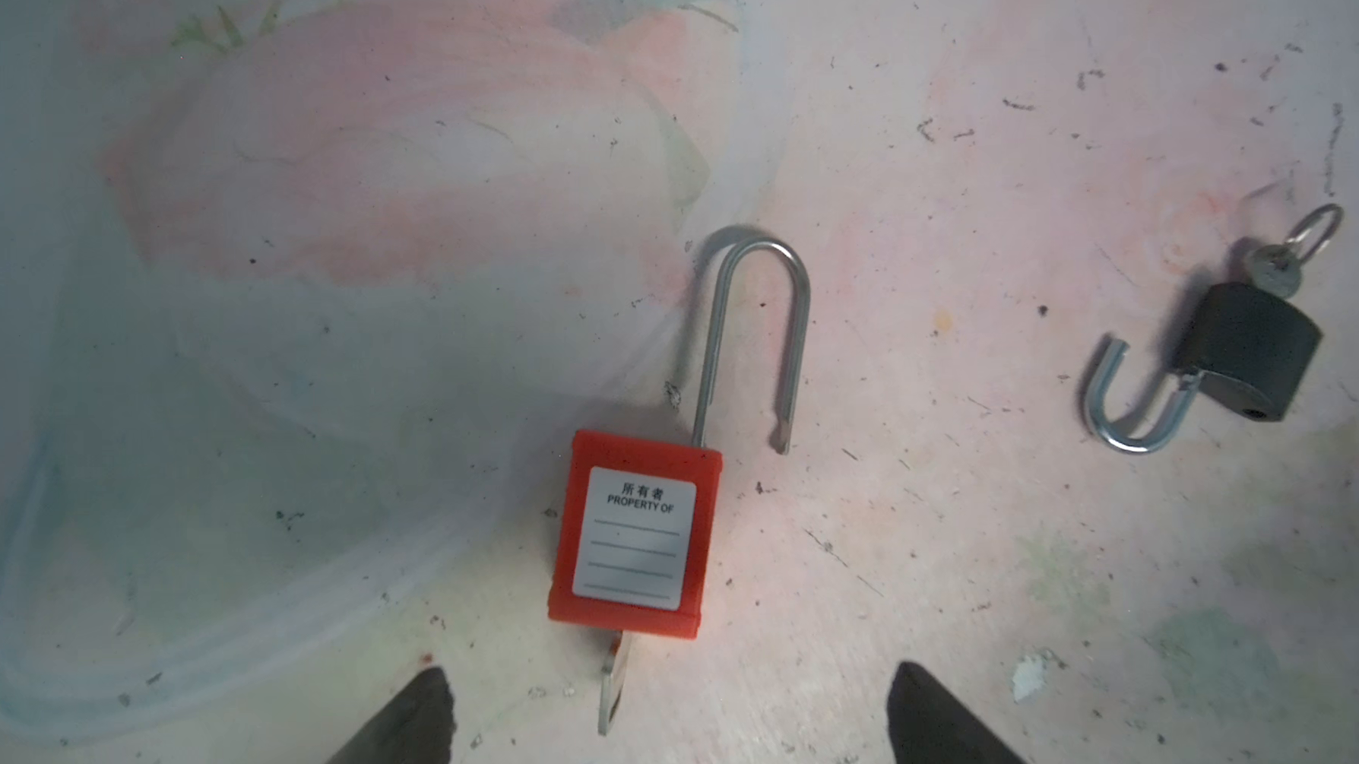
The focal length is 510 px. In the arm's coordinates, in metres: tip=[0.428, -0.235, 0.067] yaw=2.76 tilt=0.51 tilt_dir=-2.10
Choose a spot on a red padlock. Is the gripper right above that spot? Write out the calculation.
Red padlock: at (635, 534)
Where the gripper would land: (648, 614)
Offset right in the image: about -0.003 m
Offset up in the image: about 0.019 m
Image right, in the arm's axes = (cos(yaw), sin(yaw)) = (cos(2.76), sin(2.76)) = (-0.928, 0.372)
Image up, in the arm's axes = (-sin(yaw), cos(yaw)) = (-0.372, -0.928)
Move = offset right * image right + offset up * image up = -0.003 * (-0.928, 0.372) + 0.019 * (-0.372, -0.928) = (-0.004, -0.019) m
Goal = tip + move = (0.428, -0.235) + (-0.004, -0.019) = (0.424, -0.254) m
Distance to move = sqrt((-0.004)^2 + (-0.019)^2) = 0.019 m
Lined up (within 0.02 m)? 0.019 < 0.02, so yes
